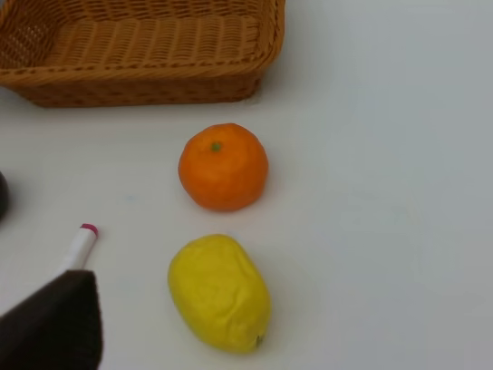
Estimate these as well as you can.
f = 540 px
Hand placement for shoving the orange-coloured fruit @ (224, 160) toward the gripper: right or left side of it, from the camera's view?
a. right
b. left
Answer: b. left
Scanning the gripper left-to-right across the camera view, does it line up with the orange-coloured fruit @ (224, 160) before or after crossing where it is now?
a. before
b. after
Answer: a. before
